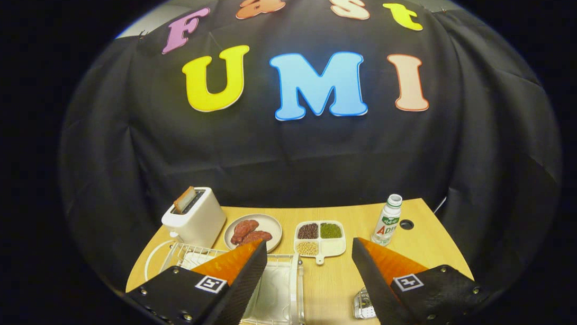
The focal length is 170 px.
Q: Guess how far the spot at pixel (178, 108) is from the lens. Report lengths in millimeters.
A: ~622 mm
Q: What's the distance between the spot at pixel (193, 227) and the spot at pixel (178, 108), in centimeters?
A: ~56.1 cm
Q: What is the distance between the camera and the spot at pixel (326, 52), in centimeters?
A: ~50.4 cm
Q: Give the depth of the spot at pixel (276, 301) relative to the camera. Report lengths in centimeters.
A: ~27.3 cm
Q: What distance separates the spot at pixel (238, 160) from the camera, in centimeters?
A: ~70.1 cm
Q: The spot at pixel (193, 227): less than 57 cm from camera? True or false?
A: True
